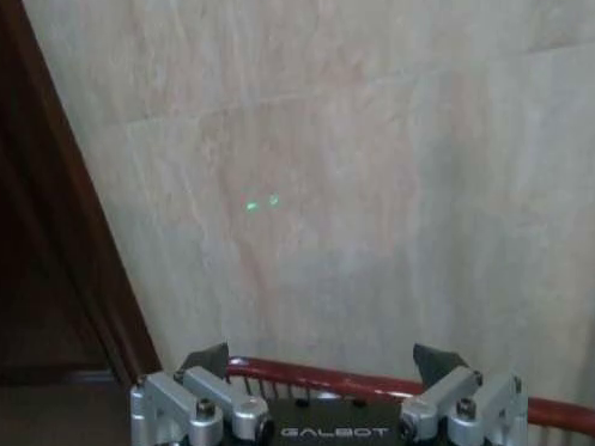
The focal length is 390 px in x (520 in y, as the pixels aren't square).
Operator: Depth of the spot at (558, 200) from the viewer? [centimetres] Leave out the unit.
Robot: 31
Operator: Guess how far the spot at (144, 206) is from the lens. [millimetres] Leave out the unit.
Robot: 377
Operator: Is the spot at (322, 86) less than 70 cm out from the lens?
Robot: Yes.
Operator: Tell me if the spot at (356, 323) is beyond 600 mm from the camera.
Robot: No.
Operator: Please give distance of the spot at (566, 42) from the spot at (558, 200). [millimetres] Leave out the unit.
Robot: 94
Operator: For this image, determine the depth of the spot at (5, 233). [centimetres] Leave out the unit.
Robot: 57
